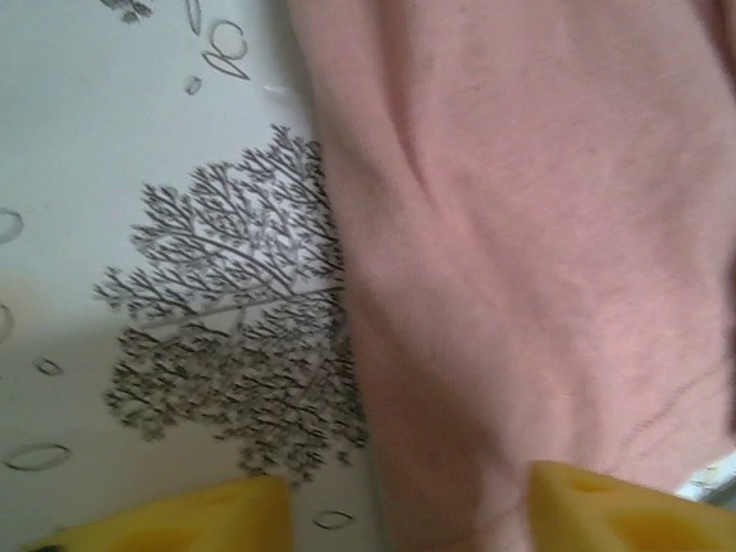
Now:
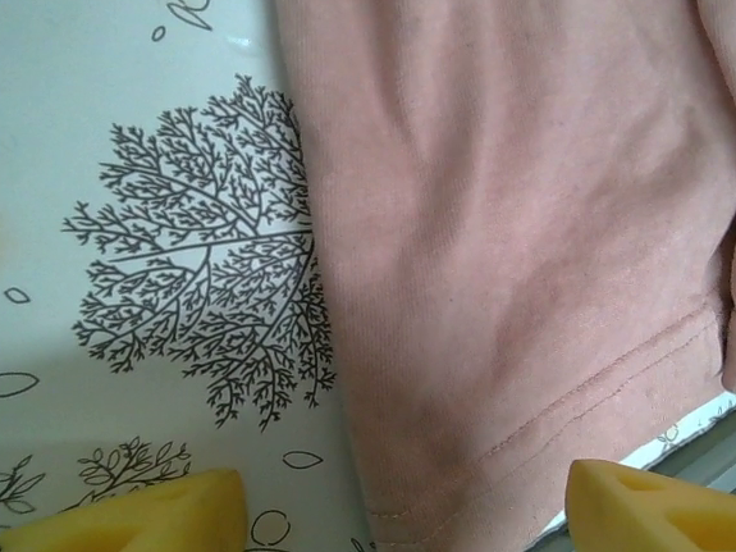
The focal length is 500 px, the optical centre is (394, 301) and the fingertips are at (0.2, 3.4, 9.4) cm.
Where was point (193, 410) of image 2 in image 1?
[226, 475]
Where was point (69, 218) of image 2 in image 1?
[101, 285]
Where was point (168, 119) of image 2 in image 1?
[202, 177]
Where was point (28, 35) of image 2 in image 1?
[60, 94]
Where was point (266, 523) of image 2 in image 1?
out of view
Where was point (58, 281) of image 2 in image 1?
[89, 350]
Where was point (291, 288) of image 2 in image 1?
[326, 348]
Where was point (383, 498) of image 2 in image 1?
[406, 541]
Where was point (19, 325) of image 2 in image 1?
[51, 397]
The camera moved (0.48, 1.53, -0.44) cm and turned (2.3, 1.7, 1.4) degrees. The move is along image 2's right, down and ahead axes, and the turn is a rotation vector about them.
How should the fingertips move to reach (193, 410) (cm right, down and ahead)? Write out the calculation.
In image 1: (226, 475)
Lens distortion: small
Without the rotation = (226, 475) rotated by (-2.3, -1.7, -1.4) degrees = (211, 504)
Parallax in y = 504 - 410 = 94 px
Pixels from centre = 504 - 301 = 203 px
Depth = (focal length * move down - pixels from centre * move ahead) / parallax = (500 * 1.53 - 203 * (-0.44)) / 94 = (765 - (-89.32)) / 94 = 854.32 / 94 = 9.1 cm
Right of the camera = (x - centre x) * depth / focal length = (193 - 394) * 9.1 / 500 = -3.7 cm
Down from the camera = (y - centre y) * depth / focal length = (410 - 301) * 9.1 / 500 = 2.0 cm
From the fingertips = (right, down, depth) - fingertips = (-3.7, 2.0, 9.1) - (0.2, 3.4, 9.4) = (-3.9, -1.4, -0.3) cm
Would closing now pinch that exact spot? maybe
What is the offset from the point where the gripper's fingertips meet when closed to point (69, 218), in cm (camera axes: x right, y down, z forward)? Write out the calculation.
In image 1: (101, 285)
Lens distortion: small
Without the rotation = (101, 285) rotated by (-2.3, -1.7, -1.4) degrees = (81, 312)
Parallax in y = 312 - 218 = 94 px
Pixels from centre = 312 - 301 = 11 px
Depth = (focal length * move down - pixels from centre * move ahead) / parallax = (500 * 1.53 - 11 * (-0.44)) / 94 = (765 - (-4.84)) / 94 = 769.84 / 94 = 8.2 cm
Right of the camera = (x - centre x) * depth / focal length = (69 - 394) * 8.2 / 500 = -5.3 cm
Down from the camera = (y - centre y) * depth / focal length = (218 - 301) * 8.2 / 500 = -1.4 cm
From the fingertips = (right, down, depth) - fingertips = (-5.3, -1.4, 8.2) - (0.2, 3.4, 9.4) = (-5.5, -4.8, -1.2) cm
Would closing now pinch that exact spot? no
